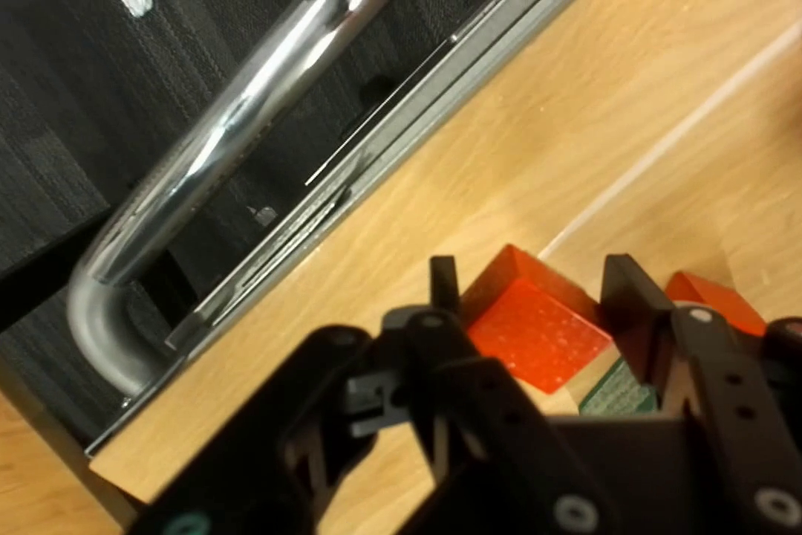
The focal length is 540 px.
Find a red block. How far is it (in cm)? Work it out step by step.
Pixel: (528, 310)
Edge pixels: (475, 280), (589, 361)
Size in the image = √((589 - 475)² + (361 - 280)²) = 140 px
Actual size ≈ 4.1 cm
Depth = focal length × actual size / size in the image = 540 × 4.1 / 140 = 15.8 cm
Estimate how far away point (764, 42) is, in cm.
17.3
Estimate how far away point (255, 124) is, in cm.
21.1
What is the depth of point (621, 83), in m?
0.180
